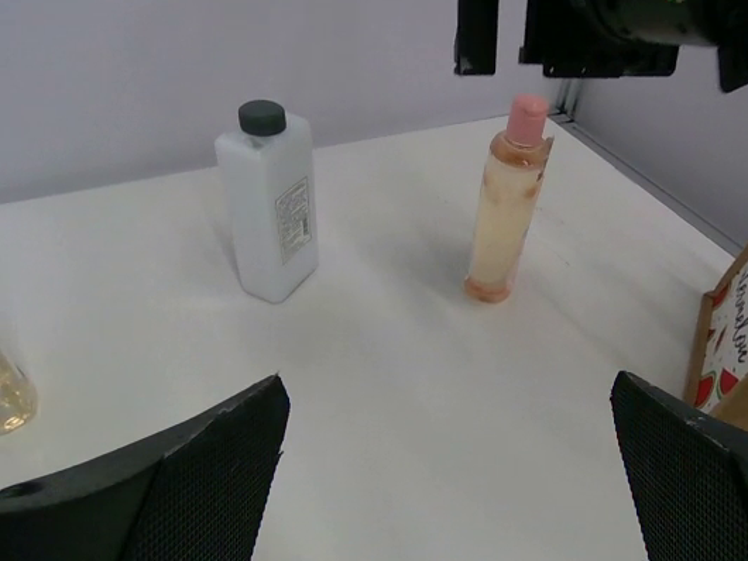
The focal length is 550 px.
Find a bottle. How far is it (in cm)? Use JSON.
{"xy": [263, 159], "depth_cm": 42.3}
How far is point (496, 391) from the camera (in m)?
0.492
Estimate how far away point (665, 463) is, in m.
0.111
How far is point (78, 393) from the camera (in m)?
0.434
